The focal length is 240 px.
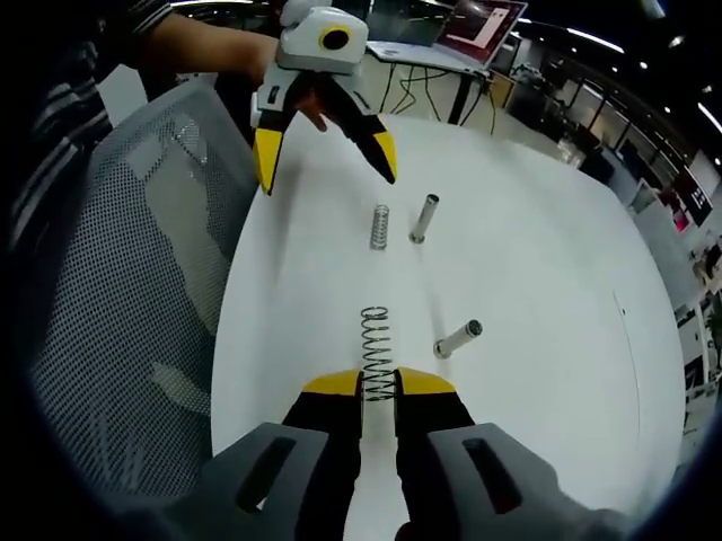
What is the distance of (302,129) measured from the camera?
37.0 centimetres

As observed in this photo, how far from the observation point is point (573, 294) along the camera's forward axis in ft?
0.784

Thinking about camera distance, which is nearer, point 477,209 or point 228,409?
point 228,409

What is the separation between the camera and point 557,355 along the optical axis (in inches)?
7.45

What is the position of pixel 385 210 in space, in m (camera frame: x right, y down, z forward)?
(0.017, -0.062, 0.255)

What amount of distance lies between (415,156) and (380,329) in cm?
28.9

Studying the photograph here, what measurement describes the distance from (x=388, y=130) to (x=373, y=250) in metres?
0.292

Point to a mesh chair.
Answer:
(148,283)

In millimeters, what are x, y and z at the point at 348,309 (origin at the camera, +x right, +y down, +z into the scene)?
(-18, 36, 198)

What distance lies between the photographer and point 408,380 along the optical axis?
0.310 feet

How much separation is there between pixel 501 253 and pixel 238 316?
28.9 centimetres

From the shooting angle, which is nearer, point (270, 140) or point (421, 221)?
point (270, 140)

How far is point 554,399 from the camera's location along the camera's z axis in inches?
6.34

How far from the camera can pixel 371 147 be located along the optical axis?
18.5 centimetres

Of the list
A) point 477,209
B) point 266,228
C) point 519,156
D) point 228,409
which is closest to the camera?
point 228,409

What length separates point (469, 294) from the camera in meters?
0.220

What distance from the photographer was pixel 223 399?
0.460 feet

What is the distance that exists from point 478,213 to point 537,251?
0.101m
